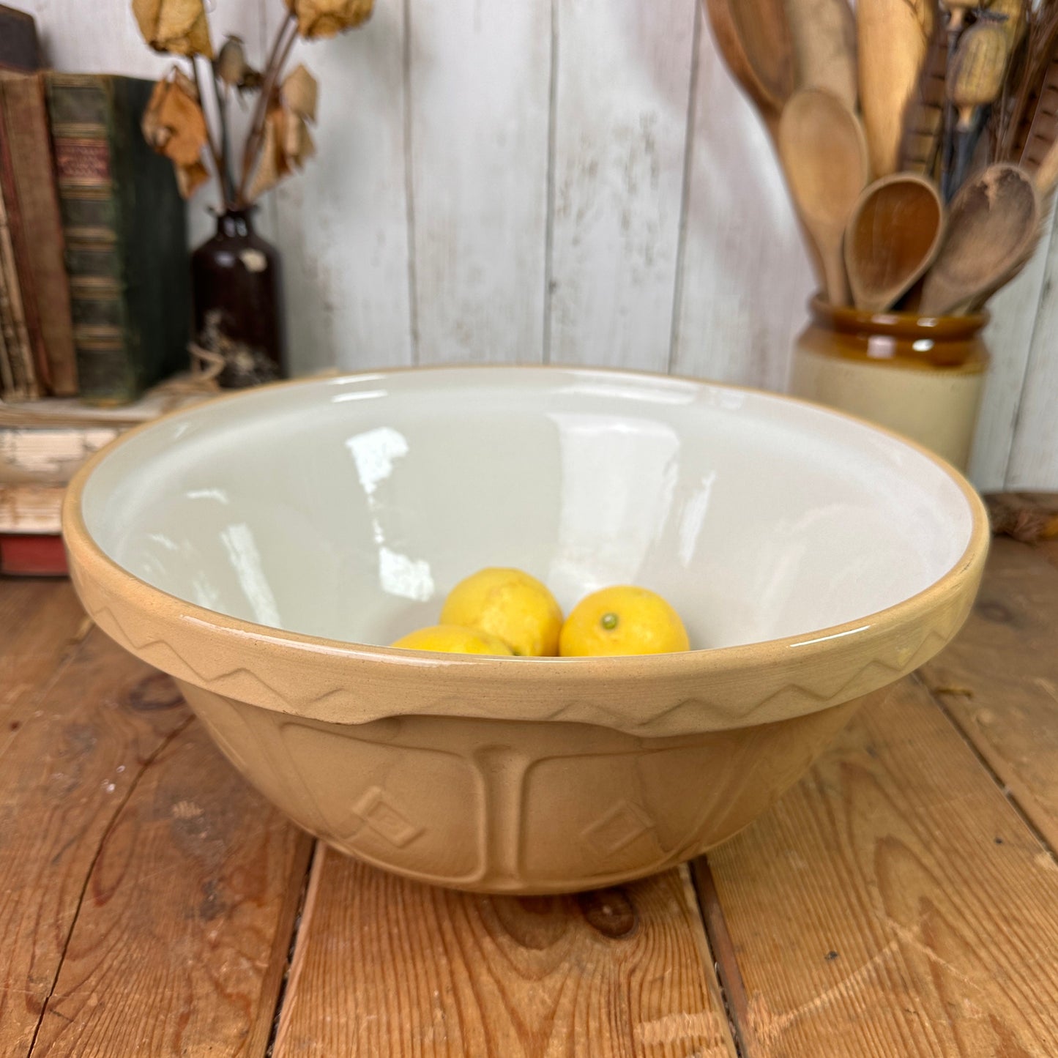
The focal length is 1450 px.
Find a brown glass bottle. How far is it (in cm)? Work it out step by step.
Location: (240, 301)
Opposite edges: (228, 211), (251, 383)
Span in pixels = sqrt((251 - 228)^2 + (383 - 211)^2) = 174 px
Actual span: about 10.4 cm
Depth = focal length * actual span / span in pixels = 1450 * 10.4 / 174 = 86.7 cm
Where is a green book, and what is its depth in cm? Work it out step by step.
Location: (118, 238)
Opposite edges: (97, 76), (138, 394)
Span in pixels = sqrt((138 - 97)^2 + (394 - 76)^2) = 321 px
Actual span: about 18.7 cm
Depth = focal length * actual span / span in pixels = 1450 * 18.7 / 321 = 84.5 cm
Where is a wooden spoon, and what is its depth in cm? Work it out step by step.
Location: (823, 175)
Opposite edges: (815, 88), (838, 304)
Span in pixels = sqrt((838 - 815)^2 + (304 - 88)^2) = 217 px
Actual span: about 12.3 cm
Depth = focal length * actual span / span in pixels = 1450 * 12.3 / 217 = 82.2 cm
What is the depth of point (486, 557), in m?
0.765
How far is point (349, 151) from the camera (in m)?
0.916
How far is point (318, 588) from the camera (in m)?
0.723
